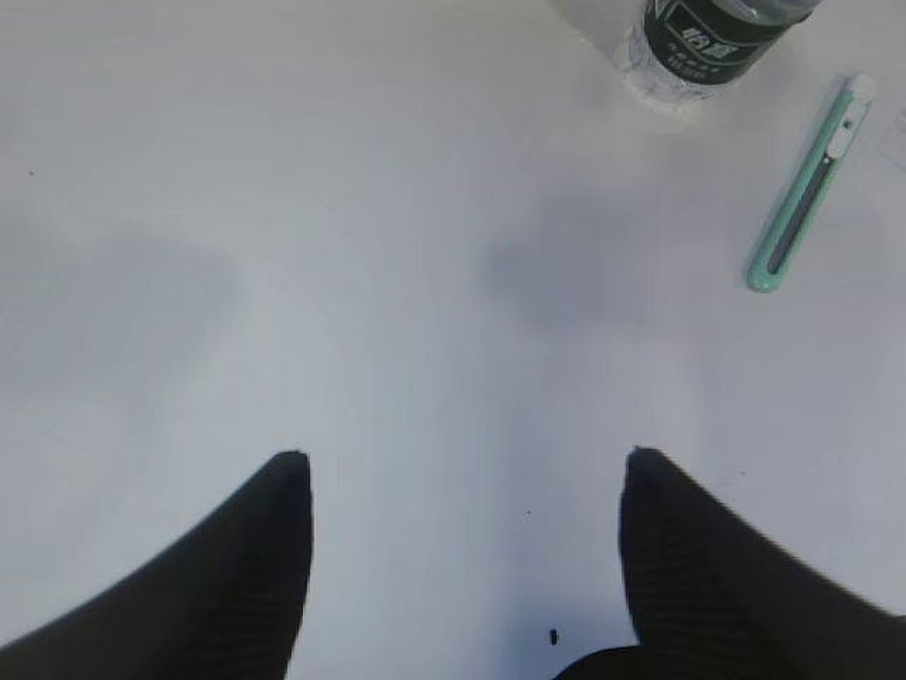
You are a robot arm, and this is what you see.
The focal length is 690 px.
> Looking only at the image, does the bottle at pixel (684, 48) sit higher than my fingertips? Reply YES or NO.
YES
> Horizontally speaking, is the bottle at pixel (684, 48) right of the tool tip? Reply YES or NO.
YES
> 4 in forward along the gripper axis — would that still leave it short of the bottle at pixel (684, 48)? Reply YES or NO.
YES
